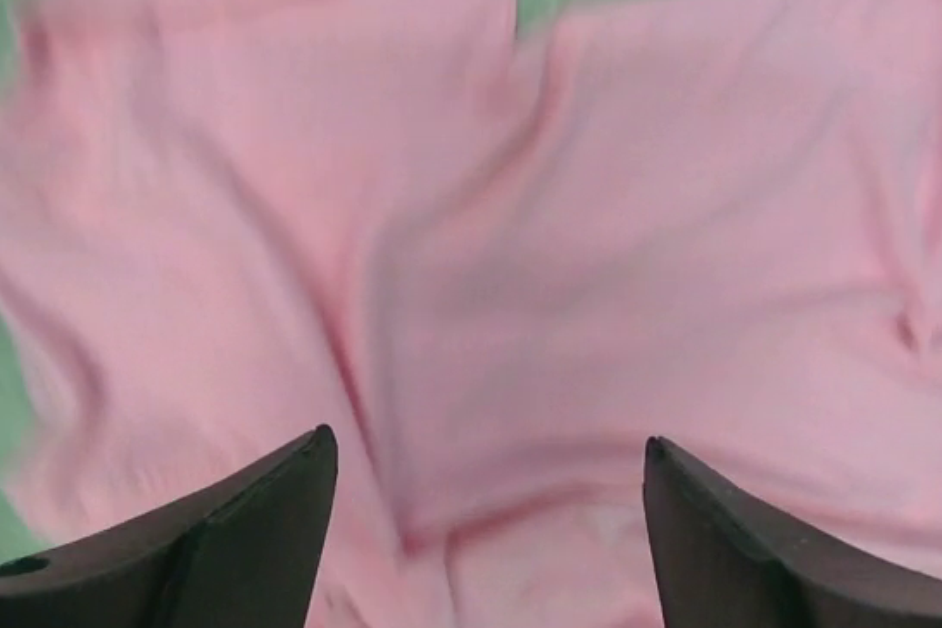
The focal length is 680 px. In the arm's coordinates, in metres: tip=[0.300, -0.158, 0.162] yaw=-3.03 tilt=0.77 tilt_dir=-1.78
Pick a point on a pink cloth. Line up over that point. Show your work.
Pink cloth: at (749, 221)
Spot straight below the gripper: (403, 357)
Gap right in the picture ≈ 0.165 m
Gap up in the picture ≈ 0.061 m
Picture right, in the arm's axes = (cos(yaw), sin(yaw)) = (cos(-3.03), sin(-3.03)) = (-0.994, -0.111)
Picture up, in the arm's axes = (-sin(yaw), cos(yaw)) = (0.111, -0.994)
Move = gap right * picture right + gap up * picture up = 0.165 * (-0.994, -0.111) + 0.061 * (0.111, -0.994) = (-0.157, -0.079) m
Goal = tip + move = (0.300, -0.158) + (-0.157, -0.079) = (0.143, -0.237) m
Length of the move = sqrt((-0.157)^2 + (-0.079)^2) = 0.176 m
Lined up before moving (within 0.02 m)? 0.176 >= 0.02, so no
